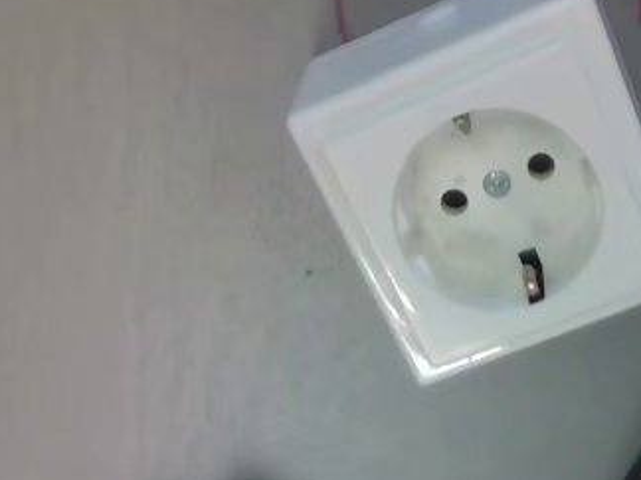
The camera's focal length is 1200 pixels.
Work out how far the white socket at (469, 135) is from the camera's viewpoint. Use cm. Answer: 22.8 cm
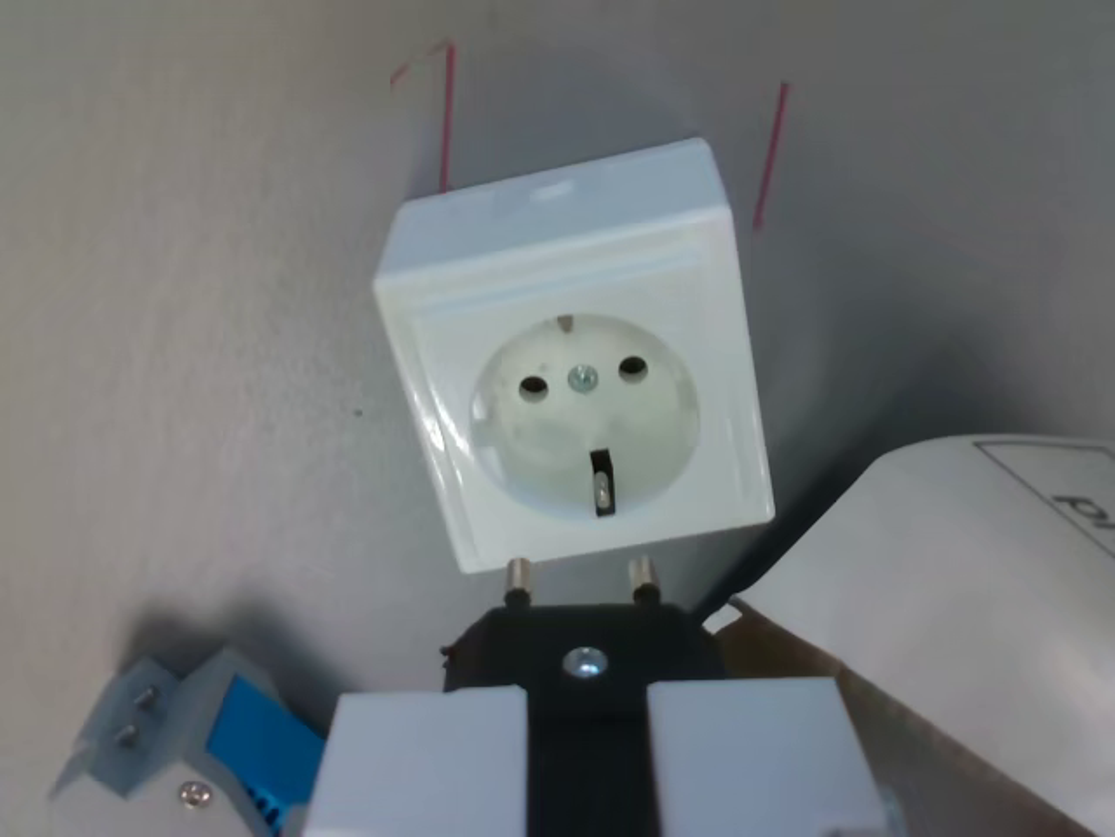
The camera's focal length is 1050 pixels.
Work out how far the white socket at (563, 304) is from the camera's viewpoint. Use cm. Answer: 17.3 cm
